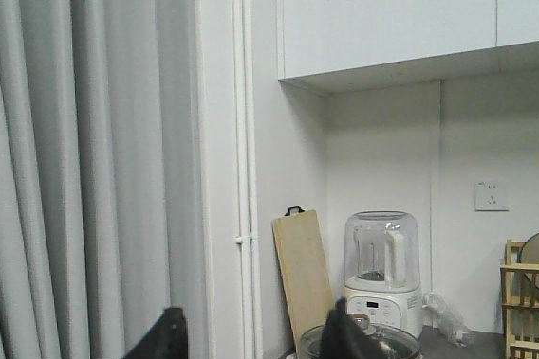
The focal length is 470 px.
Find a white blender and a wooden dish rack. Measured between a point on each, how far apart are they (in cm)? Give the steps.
White blender: at (382, 289), depth: about 124.9 cm
Wooden dish rack: at (530, 284), depth: about 112.2 cm
Offset across the image: about 31.7 cm
Depth offset = 124.9 - 112.2 = 12.7 cm
Straight-line distance = sqrt(offset across the image^2 + depth offset^2) = sqrt(31.7^2 + 12.7^2) = 34.1 cm
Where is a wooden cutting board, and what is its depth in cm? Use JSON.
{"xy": [303, 262], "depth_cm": 129.3}
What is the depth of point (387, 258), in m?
1.264
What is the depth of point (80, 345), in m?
0.685
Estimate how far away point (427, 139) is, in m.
1.389
